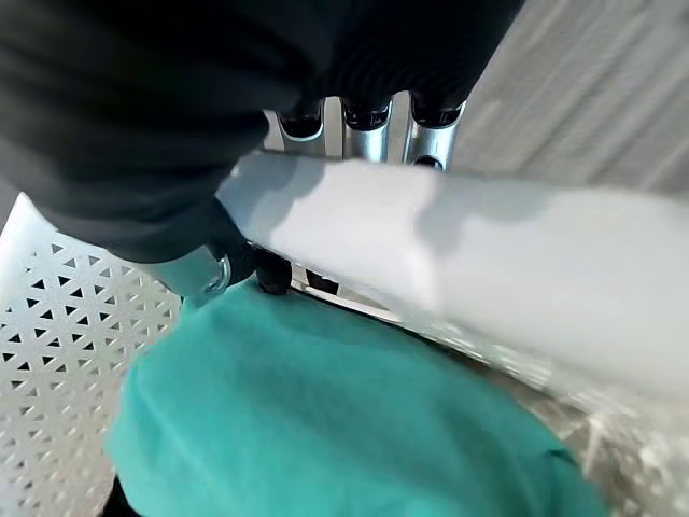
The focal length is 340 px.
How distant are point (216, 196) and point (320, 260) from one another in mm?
33

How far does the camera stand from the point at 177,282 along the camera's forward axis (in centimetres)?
9.5

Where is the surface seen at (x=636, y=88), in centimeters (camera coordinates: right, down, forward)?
(49.1, -29.4, 52.9)

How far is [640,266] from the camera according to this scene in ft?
0.17

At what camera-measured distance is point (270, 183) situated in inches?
3.58

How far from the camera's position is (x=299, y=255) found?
9.0 cm

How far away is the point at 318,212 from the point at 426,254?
0.094 ft

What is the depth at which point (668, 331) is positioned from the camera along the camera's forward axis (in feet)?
0.17

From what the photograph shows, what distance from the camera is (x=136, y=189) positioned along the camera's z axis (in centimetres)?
6.5

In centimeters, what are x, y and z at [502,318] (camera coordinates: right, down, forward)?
(3.5, 0.9, 6.7)

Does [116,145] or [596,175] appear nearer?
[116,145]

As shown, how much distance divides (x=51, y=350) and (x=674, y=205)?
264 millimetres

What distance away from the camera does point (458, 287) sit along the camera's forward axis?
0.07 m

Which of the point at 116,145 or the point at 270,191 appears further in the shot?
the point at 270,191

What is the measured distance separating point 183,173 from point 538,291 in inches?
2.80

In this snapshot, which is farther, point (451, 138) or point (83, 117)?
point (451, 138)

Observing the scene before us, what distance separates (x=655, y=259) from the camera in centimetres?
5.2
